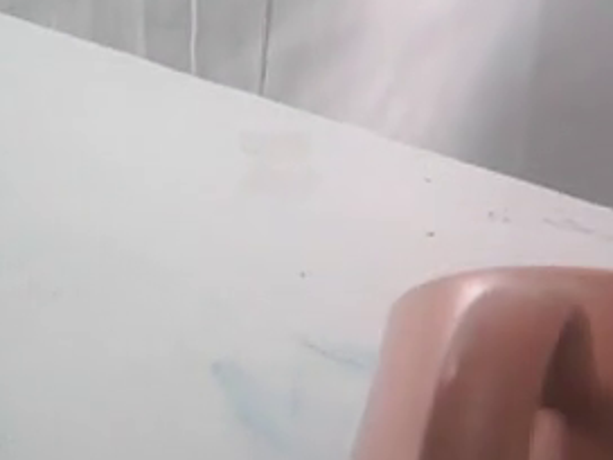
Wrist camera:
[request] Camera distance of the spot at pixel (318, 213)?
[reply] The camera is 43.3 centimeters from the spot at pixel (318, 213).
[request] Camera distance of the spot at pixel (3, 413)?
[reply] The camera is 31.2 centimeters from the spot at pixel (3, 413).
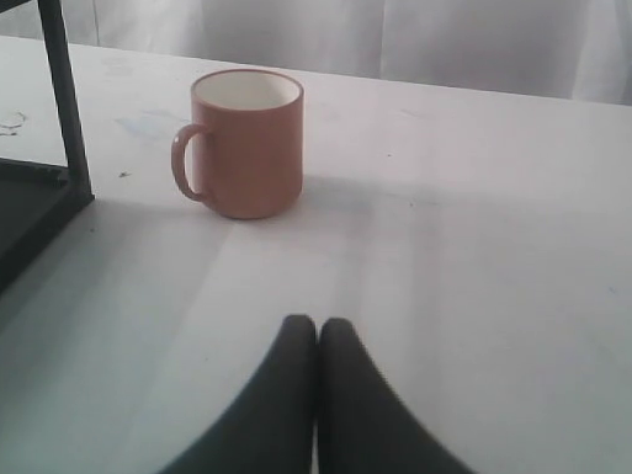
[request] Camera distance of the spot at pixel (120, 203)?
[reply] The camera is 46.8 centimeters from the spot at pixel (120, 203).
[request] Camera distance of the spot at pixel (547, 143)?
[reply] The camera is 59.6 centimeters from the spot at pixel (547, 143).
